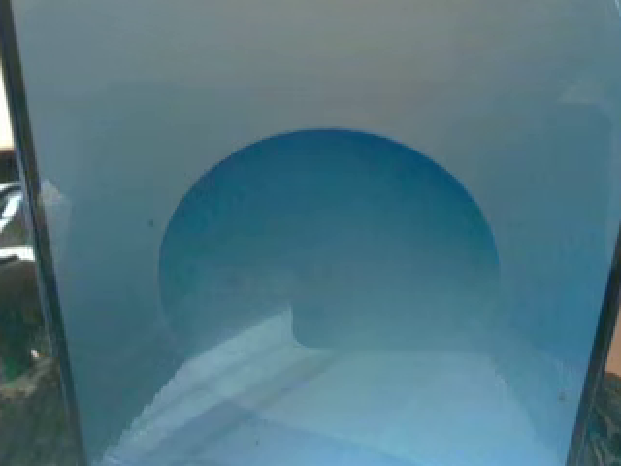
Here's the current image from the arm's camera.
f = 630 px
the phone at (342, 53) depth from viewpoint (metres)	0.069
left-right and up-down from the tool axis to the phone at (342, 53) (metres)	0.001 to the right; 0.054 up
